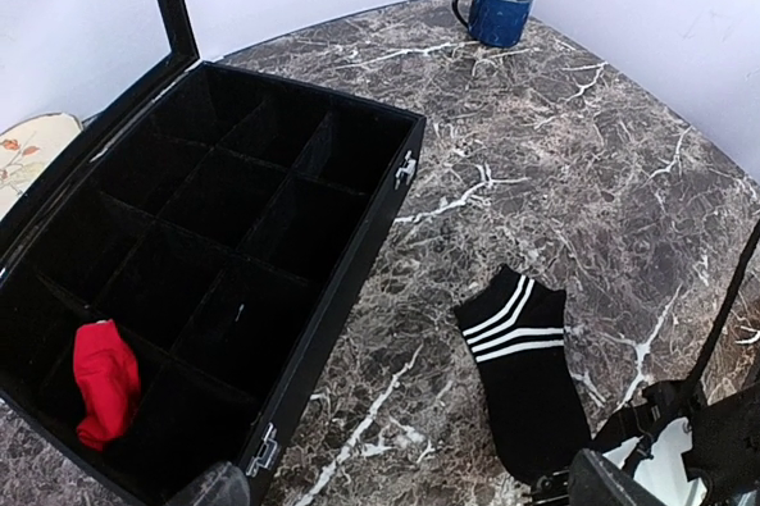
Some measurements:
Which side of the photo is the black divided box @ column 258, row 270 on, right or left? left
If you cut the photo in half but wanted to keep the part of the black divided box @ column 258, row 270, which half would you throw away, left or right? right
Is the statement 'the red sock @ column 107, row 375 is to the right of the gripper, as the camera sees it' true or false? false
